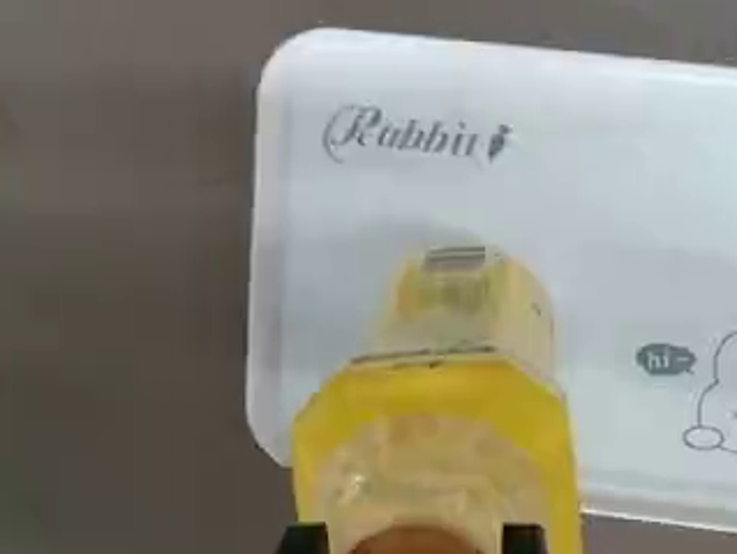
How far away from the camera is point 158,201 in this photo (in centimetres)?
45.4

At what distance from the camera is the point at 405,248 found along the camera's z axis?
0.43 metres

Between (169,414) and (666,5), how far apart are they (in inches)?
12.54

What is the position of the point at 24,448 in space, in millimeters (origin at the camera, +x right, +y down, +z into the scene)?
(-183, 92, 506)

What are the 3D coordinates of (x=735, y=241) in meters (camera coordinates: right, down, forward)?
(0.169, -0.016, 0.395)

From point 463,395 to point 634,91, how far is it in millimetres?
255

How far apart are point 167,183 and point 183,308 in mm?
64

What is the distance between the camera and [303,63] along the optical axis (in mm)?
418

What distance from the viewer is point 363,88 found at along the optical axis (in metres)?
0.41

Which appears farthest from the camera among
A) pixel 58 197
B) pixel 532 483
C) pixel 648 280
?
pixel 58 197

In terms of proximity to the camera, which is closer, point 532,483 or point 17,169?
point 532,483

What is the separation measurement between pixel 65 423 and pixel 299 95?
0.22 metres

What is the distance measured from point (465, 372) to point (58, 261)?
0.34 meters

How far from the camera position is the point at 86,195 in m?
0.46

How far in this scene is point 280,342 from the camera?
1.494ft

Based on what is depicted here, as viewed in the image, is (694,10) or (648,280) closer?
(694,10)

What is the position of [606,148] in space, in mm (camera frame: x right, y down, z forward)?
(109, -59, 397)

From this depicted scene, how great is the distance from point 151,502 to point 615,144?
30.8 centimetres

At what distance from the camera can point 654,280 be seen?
40.8 centimetres

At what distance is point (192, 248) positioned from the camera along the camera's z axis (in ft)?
1.50

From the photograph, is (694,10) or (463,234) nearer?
(694,10)

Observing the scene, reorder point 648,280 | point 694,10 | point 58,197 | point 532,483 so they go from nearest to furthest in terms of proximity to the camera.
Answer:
point 532,483 < point 694,10 < point 648,280 < point 58,197

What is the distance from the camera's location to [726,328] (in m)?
0.41
